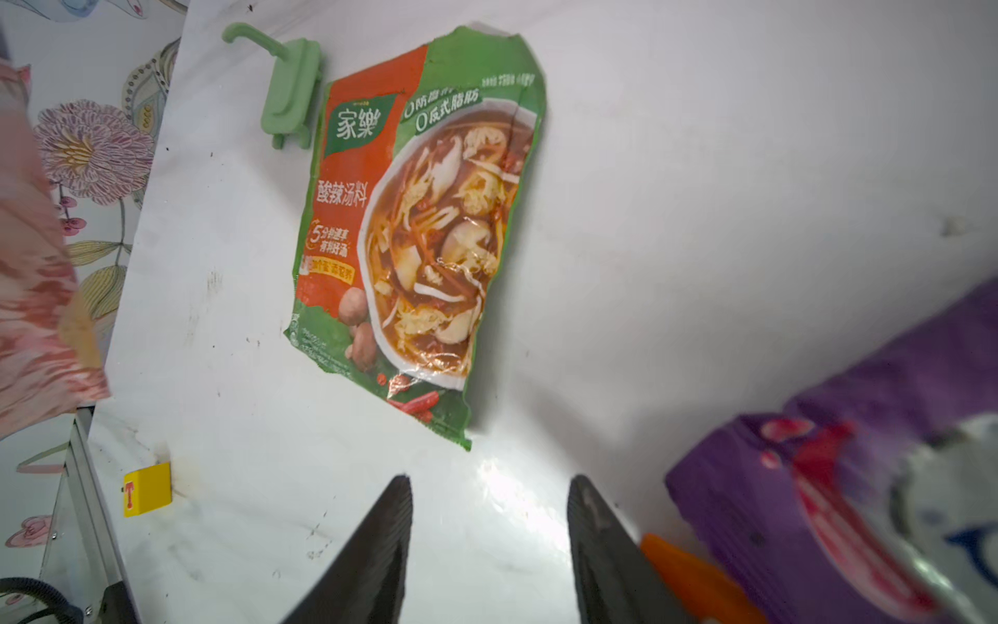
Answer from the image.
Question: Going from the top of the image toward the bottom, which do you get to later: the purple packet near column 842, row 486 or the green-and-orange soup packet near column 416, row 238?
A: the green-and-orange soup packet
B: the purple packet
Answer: B: the purple packet

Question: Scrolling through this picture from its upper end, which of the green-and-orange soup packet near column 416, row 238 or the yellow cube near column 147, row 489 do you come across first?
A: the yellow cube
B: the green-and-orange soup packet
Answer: B: the green-and-orange soup packet

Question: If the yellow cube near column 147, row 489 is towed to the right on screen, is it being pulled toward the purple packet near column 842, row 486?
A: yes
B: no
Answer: A: yes

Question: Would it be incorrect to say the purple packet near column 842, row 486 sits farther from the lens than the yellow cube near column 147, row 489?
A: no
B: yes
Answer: B: yes

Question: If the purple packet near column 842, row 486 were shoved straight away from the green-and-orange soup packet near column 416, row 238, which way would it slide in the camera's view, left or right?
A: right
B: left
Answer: A: right

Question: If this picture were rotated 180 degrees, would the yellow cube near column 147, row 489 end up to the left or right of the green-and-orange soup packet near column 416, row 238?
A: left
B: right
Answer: B: right

